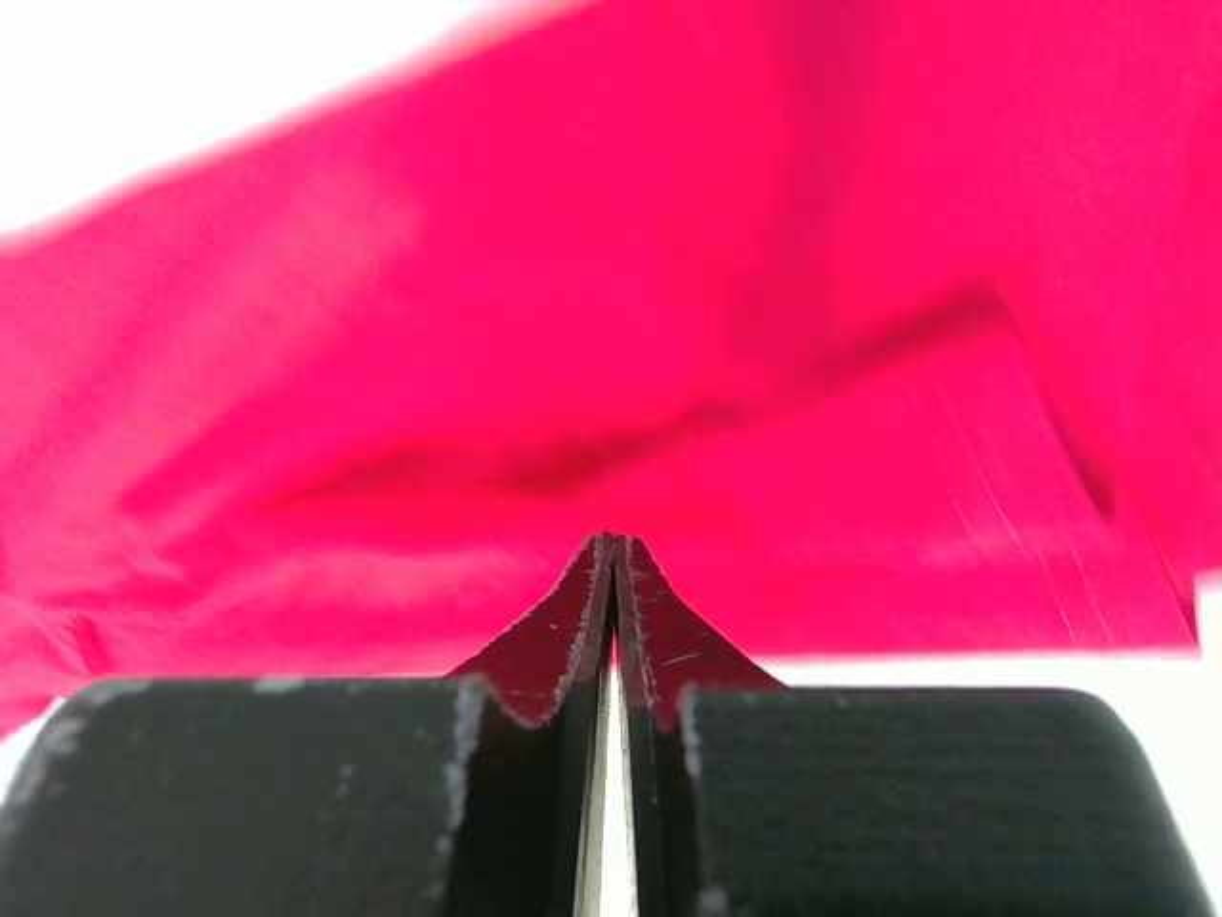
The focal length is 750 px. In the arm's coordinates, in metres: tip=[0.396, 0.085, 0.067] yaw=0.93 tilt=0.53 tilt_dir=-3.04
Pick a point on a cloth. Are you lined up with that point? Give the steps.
Cloth: pixel (631, 287)
Going straight down, the gripper lands at: (677, 453)
Error right in the image ≈ -0.011 m
Error up in the image ≈ 0.040 m
Image right, in the arm's axes = (cos(yaw), sin(yaw)) = (cos(0.93), sin(0.93)) = (0.598, 0.802)
Image up, in the arm's axes = (-sin(yaw), cos(yaw)) = (-0.802, 0.598)
Move = error right × image right + error up × image up = -0.011 × (0.598, 0.802) + 0.040 × (-0.802, 0.598) = (-0.039, 0.015) m
New position = tip + move = (0.396, 0.085) + (-0.039, 0.015) = (0.357, 0.100) m
Length of the move = √((-0.039)² + 0.015²) = 0.042 m
Lined up (within 0.02 m)? 0.042 ≥ 0.02, so no
